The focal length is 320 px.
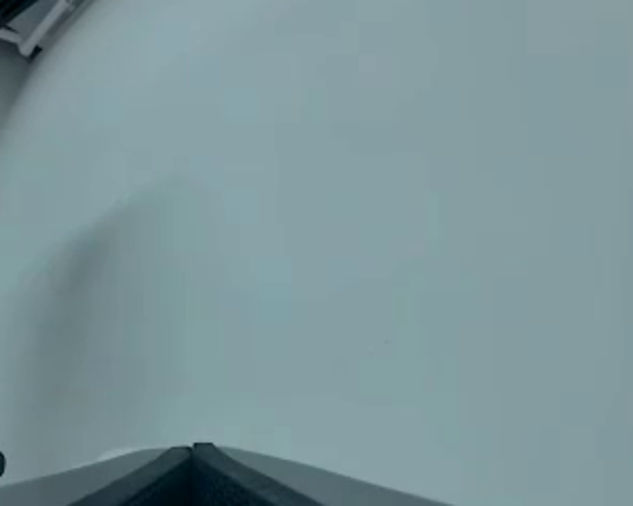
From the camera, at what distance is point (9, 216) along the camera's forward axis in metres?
0.430

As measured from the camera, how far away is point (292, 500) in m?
0.063

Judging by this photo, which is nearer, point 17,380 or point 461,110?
point 461,110

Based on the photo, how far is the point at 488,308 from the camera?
0.153 metres

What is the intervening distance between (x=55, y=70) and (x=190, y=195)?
2.794 feet

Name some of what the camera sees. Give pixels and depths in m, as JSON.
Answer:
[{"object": "white wall", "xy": [404, 133], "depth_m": 0.197}]

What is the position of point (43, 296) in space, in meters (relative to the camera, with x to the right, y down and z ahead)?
(-0.327, 0.048, 0.289)

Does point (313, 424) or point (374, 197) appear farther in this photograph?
point (374, 197)

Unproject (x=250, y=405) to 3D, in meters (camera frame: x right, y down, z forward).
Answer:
(-0.034, 0.089, 0.171)

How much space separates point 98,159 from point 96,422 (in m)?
0.318

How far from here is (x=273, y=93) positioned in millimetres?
247

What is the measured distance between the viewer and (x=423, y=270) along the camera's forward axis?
0.551ft

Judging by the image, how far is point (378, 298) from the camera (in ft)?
0.559

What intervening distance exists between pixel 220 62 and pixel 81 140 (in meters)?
0.265

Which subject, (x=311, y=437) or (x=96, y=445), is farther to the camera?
(x=96, y=445)

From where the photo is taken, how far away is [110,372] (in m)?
0.214

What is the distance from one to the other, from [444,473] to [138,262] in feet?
0.843

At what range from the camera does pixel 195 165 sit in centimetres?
25.5
